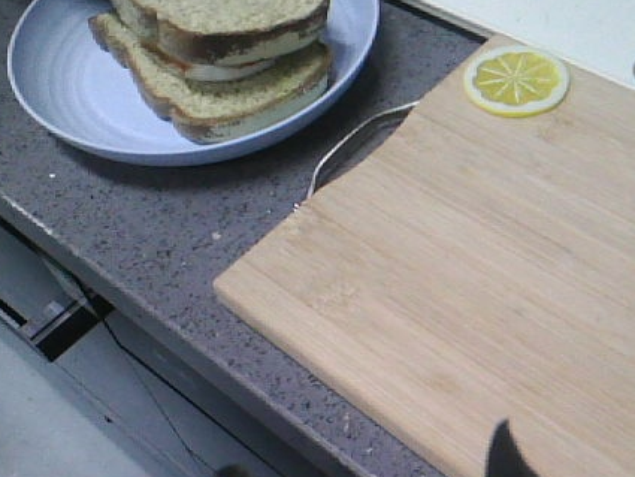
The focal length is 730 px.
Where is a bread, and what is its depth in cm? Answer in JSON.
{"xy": [199, 17], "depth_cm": 39.3}
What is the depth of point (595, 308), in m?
0.330
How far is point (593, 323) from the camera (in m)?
0.326
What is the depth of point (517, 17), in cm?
47.5
